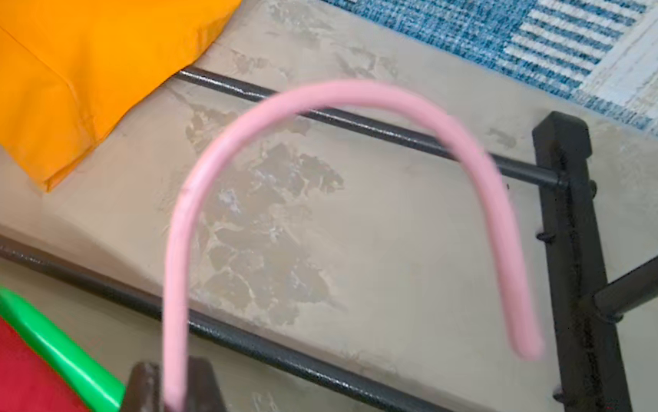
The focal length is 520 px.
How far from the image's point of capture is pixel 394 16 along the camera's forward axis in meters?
0.547

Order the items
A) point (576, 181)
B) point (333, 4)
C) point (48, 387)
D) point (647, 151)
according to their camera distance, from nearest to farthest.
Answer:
point (48, 387)
point (576, 181)
point (647, 151)
point (333, 4)

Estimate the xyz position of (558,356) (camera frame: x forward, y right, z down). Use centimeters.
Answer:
(40.5, 13.3, 8.1)

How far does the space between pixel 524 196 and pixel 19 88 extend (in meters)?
0.393

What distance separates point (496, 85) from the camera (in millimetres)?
522

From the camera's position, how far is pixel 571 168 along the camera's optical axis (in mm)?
456

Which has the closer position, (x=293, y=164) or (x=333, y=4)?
(x=293, y=164)

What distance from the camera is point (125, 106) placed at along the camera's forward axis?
1.281 feet

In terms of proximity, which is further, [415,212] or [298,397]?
[415,212]

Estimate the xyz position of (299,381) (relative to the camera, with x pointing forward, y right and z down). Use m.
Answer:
(0.345, -0.022, 0.097)

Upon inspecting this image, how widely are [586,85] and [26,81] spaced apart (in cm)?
49.4

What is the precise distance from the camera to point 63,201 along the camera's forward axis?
0.347 meters

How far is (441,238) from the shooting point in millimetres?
424

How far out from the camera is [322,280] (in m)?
0.381

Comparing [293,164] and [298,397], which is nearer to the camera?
[298,397]

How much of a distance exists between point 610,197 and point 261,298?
0.288 metres

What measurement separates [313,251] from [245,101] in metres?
0.133

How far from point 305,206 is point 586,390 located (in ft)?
0.607

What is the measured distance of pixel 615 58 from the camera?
1.722 ft

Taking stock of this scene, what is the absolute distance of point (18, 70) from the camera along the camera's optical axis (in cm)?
33.2

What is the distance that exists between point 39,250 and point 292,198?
186 millimetres

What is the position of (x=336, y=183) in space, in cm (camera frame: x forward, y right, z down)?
(42.2, 0.3, -1.8)

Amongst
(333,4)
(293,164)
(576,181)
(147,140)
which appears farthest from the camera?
(333,4)
